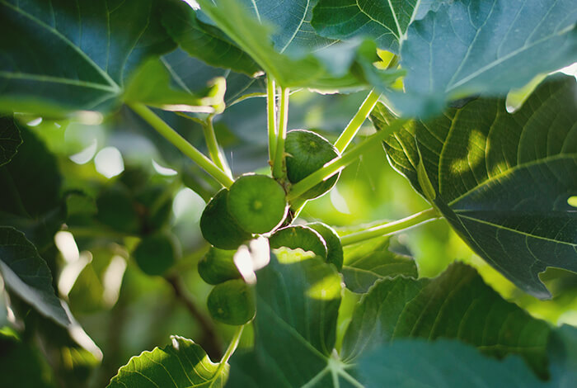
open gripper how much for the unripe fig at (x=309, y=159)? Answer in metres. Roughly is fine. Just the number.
0.04
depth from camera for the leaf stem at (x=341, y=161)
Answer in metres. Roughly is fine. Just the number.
0.41
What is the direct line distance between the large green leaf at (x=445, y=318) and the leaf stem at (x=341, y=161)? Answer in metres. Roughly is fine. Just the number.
0.10
